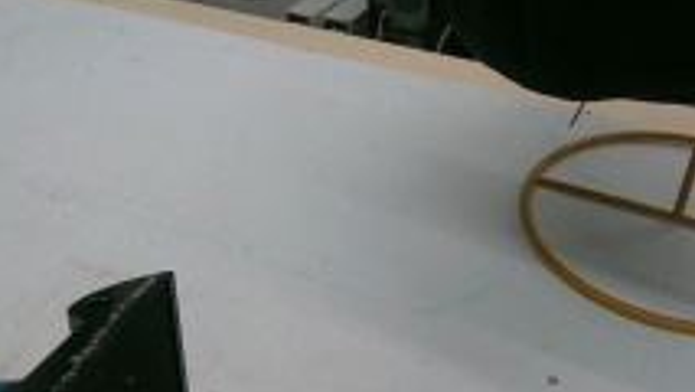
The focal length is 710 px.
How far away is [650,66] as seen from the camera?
0.699 feet

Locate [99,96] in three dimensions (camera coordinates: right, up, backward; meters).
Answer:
(-0.156, 0.062, -0.471)

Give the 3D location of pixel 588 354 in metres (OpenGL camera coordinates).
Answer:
(0.097, -0.063, -0.274)

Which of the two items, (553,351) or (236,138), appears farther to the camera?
(236,138)

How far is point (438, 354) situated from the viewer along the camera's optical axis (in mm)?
279

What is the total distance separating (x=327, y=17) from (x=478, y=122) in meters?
1.46

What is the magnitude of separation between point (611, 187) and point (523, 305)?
0.11m

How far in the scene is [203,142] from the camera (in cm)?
41.9

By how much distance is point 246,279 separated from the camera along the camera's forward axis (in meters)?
0.32

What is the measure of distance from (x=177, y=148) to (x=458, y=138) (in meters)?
0.16

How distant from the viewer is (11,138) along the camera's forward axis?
0.43 metres

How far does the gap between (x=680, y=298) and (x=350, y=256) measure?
0.485ft

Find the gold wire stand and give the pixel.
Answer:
(680, 217)

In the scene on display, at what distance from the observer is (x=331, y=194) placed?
1.219 feet

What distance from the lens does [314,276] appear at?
1.051 ft

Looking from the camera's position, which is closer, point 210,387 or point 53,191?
point 210,387

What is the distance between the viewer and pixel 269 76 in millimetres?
482

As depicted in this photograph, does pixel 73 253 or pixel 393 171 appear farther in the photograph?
pixel 393 171
